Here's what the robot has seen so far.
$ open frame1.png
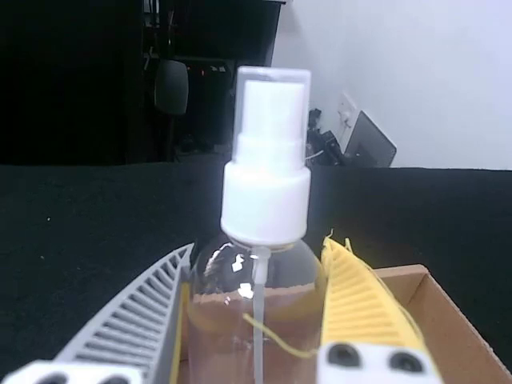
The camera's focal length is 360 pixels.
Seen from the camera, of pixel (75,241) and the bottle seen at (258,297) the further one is pixel (75,241).
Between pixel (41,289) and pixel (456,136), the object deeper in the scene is pixel (456,136).
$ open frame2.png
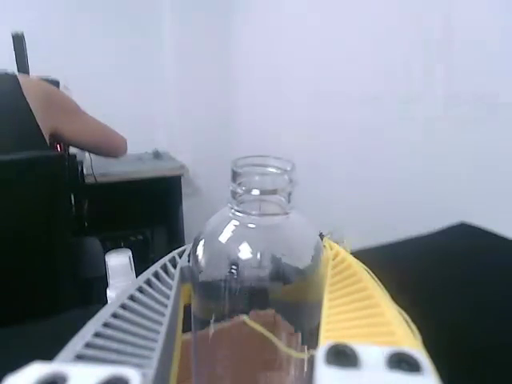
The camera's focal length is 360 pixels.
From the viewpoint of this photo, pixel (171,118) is 189.5 cm away.
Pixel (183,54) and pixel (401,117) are 119.9 cm apart.
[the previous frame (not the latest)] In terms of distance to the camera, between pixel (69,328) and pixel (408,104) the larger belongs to pixel (408,104).
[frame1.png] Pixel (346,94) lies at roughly 146.7 cm from the camera.
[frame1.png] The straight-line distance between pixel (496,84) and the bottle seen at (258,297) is 93.8 cm.
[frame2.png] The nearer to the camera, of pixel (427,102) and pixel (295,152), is pixel (427,102).
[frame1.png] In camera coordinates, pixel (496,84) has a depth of 81.3 cm.
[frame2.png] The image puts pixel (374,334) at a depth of 8.5 cm.
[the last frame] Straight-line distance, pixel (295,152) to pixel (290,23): 38.1 cm.
